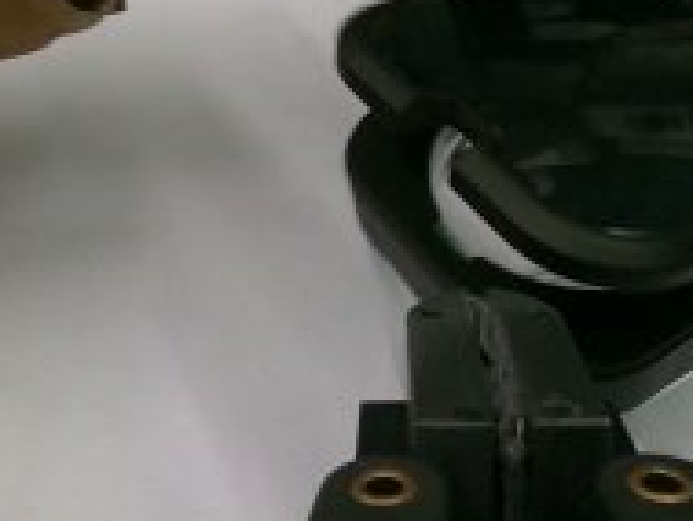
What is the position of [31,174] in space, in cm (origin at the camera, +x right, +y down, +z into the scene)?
(-10.6, -2.9, 28.1)

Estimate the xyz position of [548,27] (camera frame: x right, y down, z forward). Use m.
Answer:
(0.035, -0.040, 0.136)

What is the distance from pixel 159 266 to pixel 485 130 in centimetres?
15.0

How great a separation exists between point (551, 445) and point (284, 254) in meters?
0.176

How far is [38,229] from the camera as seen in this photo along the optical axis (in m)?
0.265

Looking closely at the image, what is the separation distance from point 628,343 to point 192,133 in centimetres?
19.9

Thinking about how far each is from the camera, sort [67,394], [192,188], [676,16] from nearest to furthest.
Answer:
1. [676,16]
2. [67,394]
3. [192,188]

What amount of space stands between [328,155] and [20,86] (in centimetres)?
12.9

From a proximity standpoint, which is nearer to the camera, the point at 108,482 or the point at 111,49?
the point at 108,482

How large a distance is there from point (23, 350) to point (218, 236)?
64 mm

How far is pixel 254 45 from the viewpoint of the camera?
1.006 ft

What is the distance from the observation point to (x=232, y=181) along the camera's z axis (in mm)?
264

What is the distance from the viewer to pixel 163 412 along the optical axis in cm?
21.5

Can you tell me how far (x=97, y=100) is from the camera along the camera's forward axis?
0.985 feet

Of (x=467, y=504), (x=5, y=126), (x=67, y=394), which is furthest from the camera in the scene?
(x=5, y=126)

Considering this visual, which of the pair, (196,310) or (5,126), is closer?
(196,310)

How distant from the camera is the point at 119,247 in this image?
254 mm

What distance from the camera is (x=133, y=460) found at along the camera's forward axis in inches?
8.17

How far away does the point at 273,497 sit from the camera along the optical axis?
0.195 meters

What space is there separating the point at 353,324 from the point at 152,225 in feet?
0.254

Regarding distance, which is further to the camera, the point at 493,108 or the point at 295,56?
the point at 295,56

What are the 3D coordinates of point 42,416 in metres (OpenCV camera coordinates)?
(-0.082, 0.042, 0.220)

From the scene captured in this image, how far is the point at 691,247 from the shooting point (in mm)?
106
